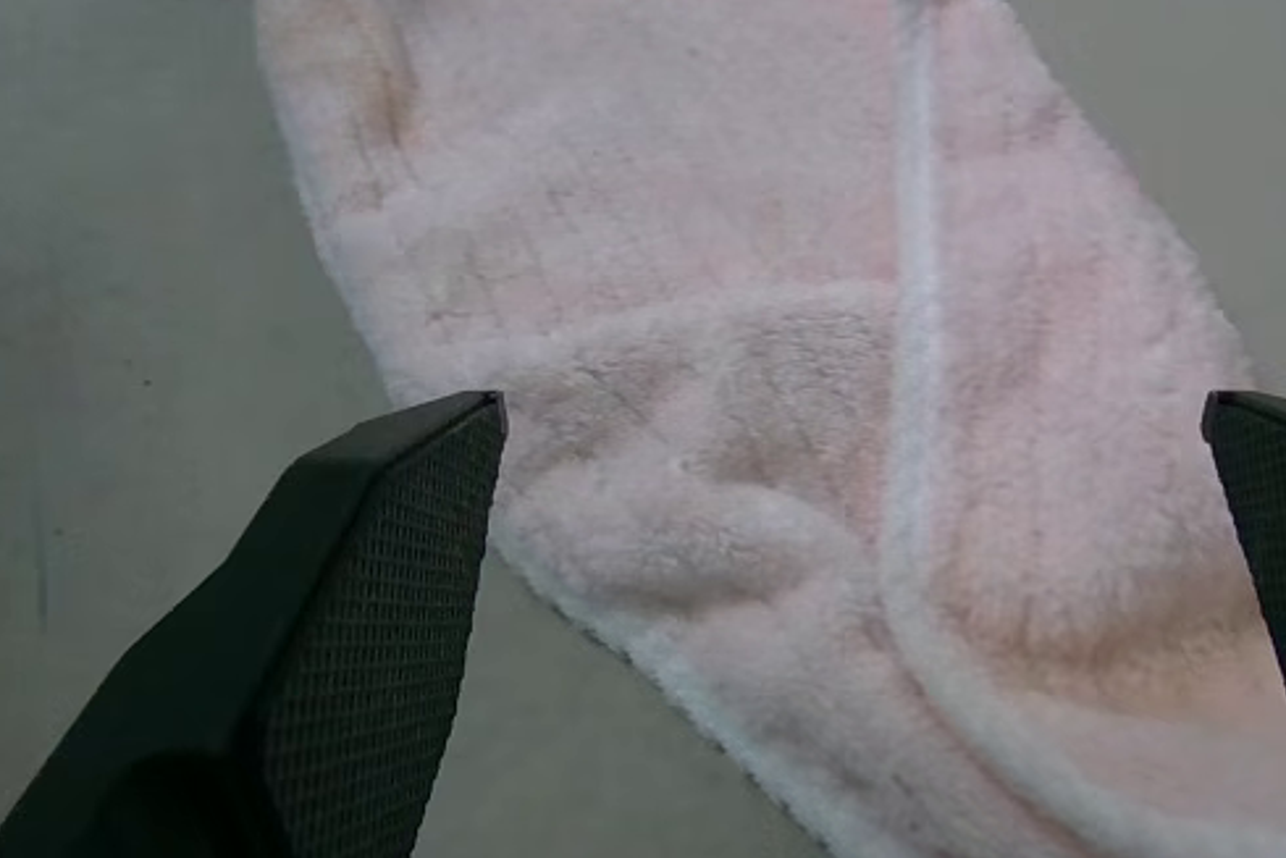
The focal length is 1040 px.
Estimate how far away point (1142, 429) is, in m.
0.161
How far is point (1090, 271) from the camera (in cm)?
18.3
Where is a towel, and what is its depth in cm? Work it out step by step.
Location: (707, 289)
Edge pixels: (518, 571), (1112, 151)
Size in pixels = sqrt((1112 - 518)^2 + (571 - 151)^2) = 727 px
True size: about 13.4 cm
Distance from the camera = focal length * true size / size in pixels = 1040 * 13.4 / 727 = 19.2 cm
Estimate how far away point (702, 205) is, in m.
0.203
